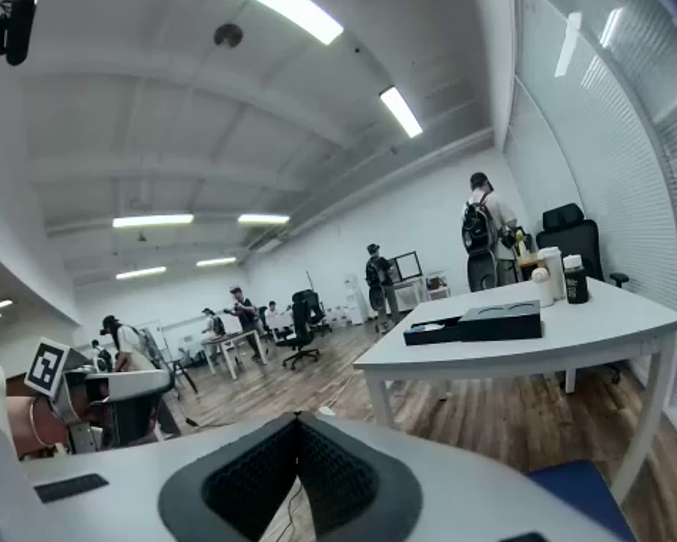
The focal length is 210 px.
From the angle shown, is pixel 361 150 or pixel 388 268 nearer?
pixel 388 268

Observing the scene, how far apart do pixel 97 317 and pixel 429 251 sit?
8124 millimetres

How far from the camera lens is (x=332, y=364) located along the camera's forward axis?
111.34 inches

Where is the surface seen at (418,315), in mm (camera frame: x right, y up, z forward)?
(454, -242, 1195)

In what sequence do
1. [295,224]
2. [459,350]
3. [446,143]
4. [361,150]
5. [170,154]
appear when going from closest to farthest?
[459,350], [170,154], [446,143], [361,150], [295,224]

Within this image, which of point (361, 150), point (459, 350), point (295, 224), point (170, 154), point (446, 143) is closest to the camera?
point (459, 350)

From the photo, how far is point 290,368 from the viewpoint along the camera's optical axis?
3.069m

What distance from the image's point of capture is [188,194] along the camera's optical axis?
3521 millimetres

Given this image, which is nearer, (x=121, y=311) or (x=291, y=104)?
(x=291, y=104)

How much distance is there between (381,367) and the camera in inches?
26.38

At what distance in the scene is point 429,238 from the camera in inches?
169.20

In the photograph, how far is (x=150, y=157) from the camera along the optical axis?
2388 mm

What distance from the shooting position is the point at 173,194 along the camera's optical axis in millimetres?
3285

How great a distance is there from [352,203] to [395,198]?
101.8cm

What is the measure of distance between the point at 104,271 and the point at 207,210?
10.692 ft

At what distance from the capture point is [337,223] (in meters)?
5.439

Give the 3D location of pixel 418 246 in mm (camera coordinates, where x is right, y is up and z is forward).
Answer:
(1623, 522, 4429)

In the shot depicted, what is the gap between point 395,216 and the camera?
4.661m

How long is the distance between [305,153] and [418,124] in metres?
2.174

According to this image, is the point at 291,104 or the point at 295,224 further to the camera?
the point at 295,224

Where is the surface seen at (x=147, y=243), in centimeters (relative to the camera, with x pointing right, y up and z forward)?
(-451.2, 84.8, 399.6)

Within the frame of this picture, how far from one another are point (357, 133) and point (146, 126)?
3576 millimetres

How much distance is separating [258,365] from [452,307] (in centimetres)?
363.9
